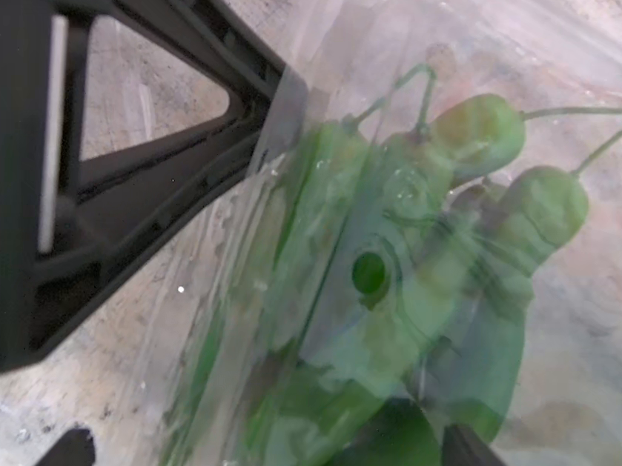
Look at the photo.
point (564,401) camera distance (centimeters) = 20.7
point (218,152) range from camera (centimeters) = 10.3
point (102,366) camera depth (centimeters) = 15.9
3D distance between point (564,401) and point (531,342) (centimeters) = 2.4
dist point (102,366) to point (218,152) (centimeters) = 9.2
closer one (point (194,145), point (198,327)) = point (194,145)
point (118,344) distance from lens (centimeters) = 16.1
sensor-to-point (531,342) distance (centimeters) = 20.6
